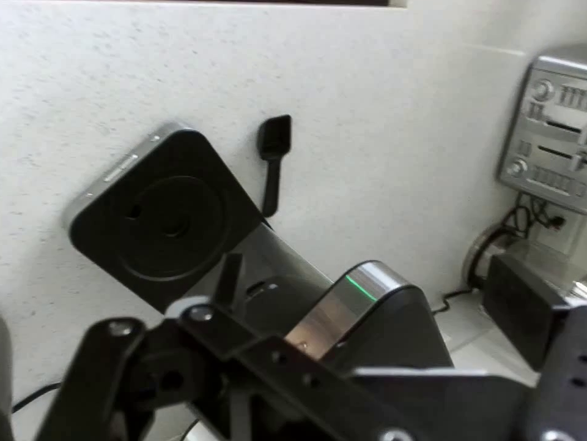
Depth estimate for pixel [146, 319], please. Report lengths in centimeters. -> Depth: 55.1 cm.
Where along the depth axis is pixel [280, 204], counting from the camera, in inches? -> Roughly 23.9 in.
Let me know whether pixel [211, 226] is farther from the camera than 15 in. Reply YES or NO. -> YES
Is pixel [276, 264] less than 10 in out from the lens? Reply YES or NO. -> NO
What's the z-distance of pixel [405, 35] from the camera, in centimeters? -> Its depth is about 60.6 cm.
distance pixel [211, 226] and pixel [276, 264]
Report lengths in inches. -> The distance is about 3.4 in.
